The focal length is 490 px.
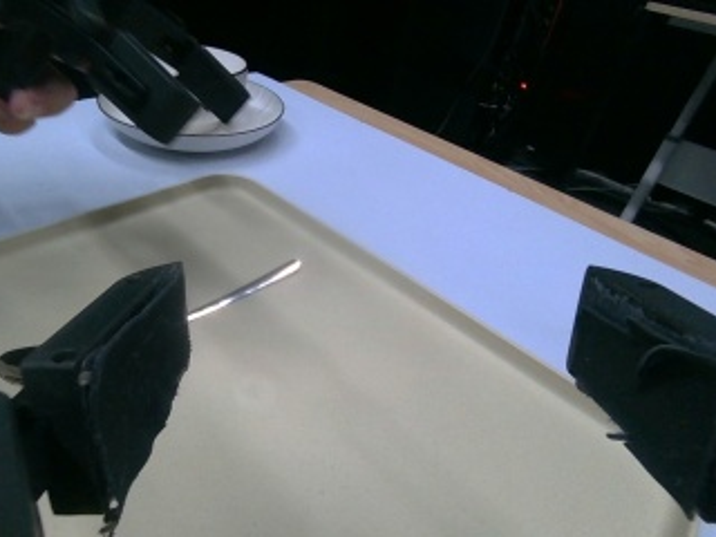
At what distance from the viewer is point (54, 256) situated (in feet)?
1.002

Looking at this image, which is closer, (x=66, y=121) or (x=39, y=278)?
(x=39, y=278)

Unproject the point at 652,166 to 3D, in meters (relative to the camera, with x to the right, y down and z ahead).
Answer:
(0.920, -0.320, 1.572)

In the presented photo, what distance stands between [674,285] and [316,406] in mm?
324

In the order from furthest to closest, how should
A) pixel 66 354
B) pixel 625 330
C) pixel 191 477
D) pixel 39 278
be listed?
pixel 39 278
pixel 191 477
pixel 625 330
pixel 66 354

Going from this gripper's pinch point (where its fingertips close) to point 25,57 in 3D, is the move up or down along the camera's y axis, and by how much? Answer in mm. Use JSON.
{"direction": "up", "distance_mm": 107}

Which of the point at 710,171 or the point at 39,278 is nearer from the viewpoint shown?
the point at 39,278

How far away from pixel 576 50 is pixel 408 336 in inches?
75.32

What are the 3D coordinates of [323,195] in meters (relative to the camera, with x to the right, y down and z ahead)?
(-0.031, -0.064, 0.429)

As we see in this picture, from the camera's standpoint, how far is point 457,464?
240 mm

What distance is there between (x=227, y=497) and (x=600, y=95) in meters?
1.891

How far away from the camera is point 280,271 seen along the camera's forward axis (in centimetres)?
33.3

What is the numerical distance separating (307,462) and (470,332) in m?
0.136

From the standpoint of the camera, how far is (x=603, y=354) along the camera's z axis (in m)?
0.088

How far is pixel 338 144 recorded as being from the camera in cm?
52.1

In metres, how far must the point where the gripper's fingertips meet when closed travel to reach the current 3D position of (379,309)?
0.208

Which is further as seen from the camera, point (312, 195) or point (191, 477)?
point (312, 195)

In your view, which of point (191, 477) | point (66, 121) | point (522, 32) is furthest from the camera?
point (522, 32)

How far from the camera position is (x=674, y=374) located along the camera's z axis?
0.072 metres

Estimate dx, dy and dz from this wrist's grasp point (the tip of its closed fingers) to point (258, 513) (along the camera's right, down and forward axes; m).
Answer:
(-0.045, 0.098, 0.091)

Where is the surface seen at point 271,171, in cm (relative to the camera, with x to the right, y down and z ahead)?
(-8.1, -9.0, 44.8)

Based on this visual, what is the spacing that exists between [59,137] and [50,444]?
1.530 ft

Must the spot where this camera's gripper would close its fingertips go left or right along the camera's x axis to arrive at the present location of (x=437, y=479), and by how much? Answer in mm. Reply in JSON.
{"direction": "right", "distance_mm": 35}

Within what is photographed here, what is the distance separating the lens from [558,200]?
539 mm

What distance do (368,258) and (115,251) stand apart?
0.570 ft

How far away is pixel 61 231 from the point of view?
320 mm

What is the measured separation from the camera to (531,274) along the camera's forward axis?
15.21 inches
